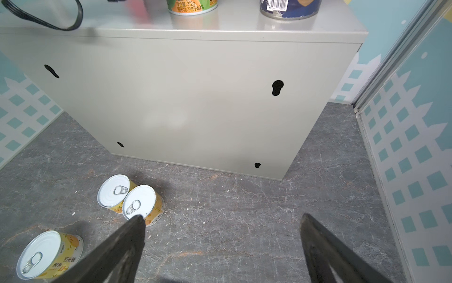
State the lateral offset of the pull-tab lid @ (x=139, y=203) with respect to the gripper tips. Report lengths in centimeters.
left 18.7 cm
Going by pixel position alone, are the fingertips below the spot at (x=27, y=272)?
no
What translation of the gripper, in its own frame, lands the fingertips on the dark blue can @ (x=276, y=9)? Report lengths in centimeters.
right 6.5 cm, up 12.6 cm, forward 15.9 cm
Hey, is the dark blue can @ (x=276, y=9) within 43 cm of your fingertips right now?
yes
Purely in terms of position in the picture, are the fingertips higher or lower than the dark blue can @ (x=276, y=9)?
lower
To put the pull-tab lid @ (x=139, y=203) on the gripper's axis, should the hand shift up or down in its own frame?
down
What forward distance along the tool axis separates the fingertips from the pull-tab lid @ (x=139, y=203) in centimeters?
19.7 cm
